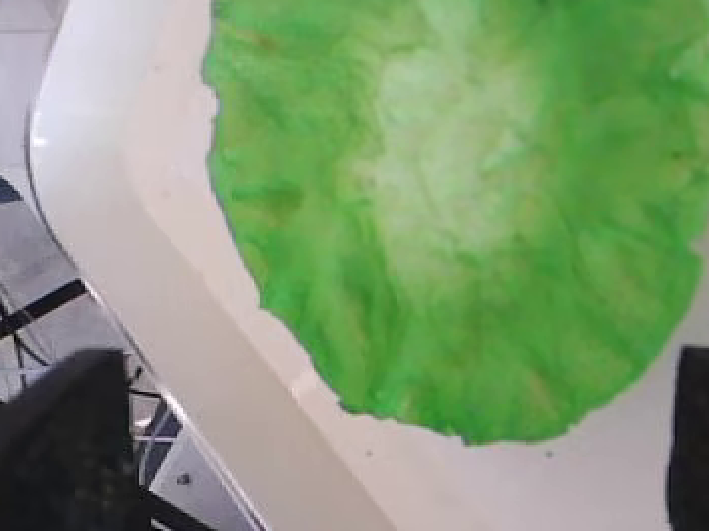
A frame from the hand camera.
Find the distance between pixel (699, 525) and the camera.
Approximately 11.2 centimetres.
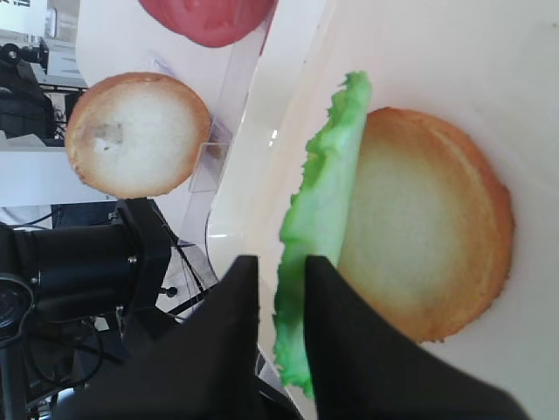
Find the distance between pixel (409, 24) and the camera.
Approximately 19.1 centimetres.
